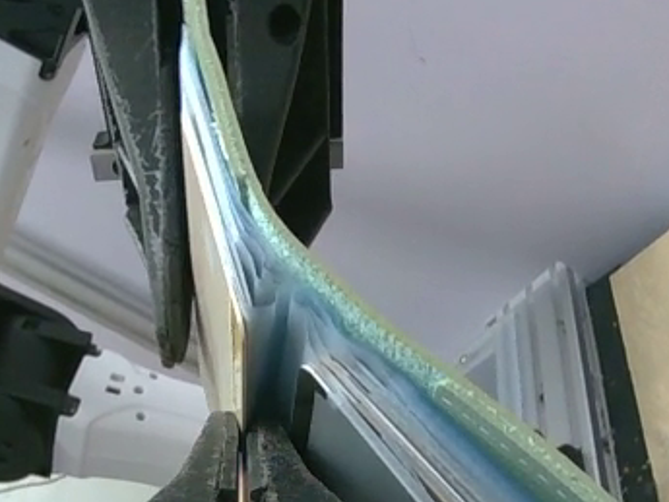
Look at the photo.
the depth at point x=446, y=431 in millimetres? A rough figure will do. Return JSON. -> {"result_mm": 99}
Give me the depth of point x=107, y=2. Give it in millimetres. A rough figure will do. Return JSON. -> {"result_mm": 187}
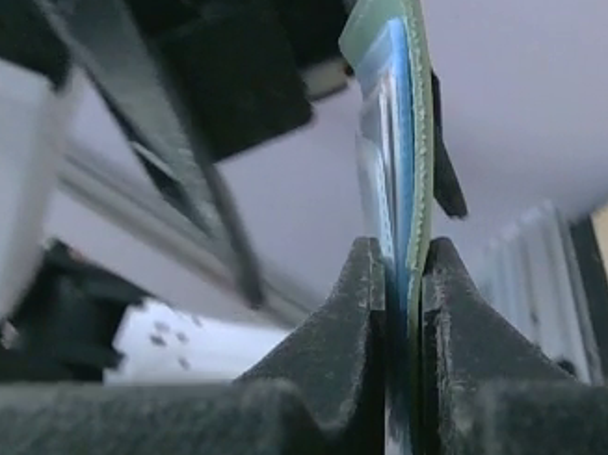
the depth at point x=99, y=25 in millimetres? A rough figure will do. Return JSON. -> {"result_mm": 201}
Give me the depth of point x=480, y=136. Give it in millimetres. A rough figure will do. Return JSON. -> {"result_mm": 695}
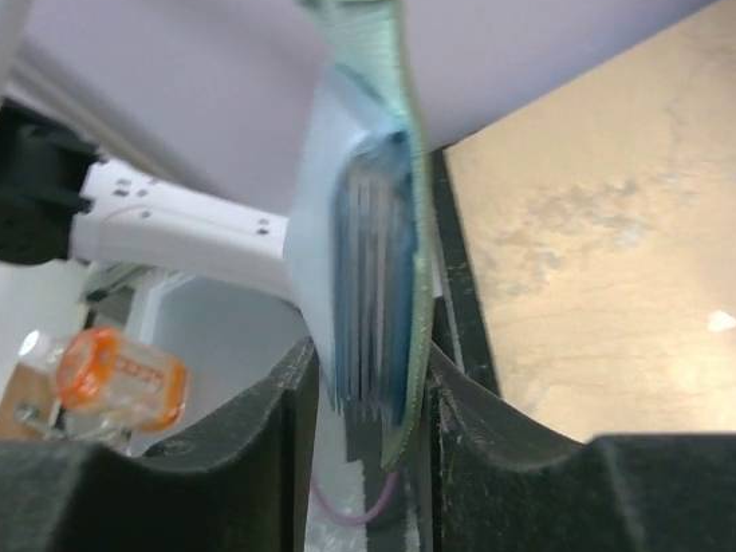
the depth at point x=394, y=204 in millimetres? A rough figure will do. Return JSON. -> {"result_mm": 94}
Give me the depth of point x=713, y=331. Give it in millimetres. A rough figure will do. Return JSON. -> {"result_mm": 394}
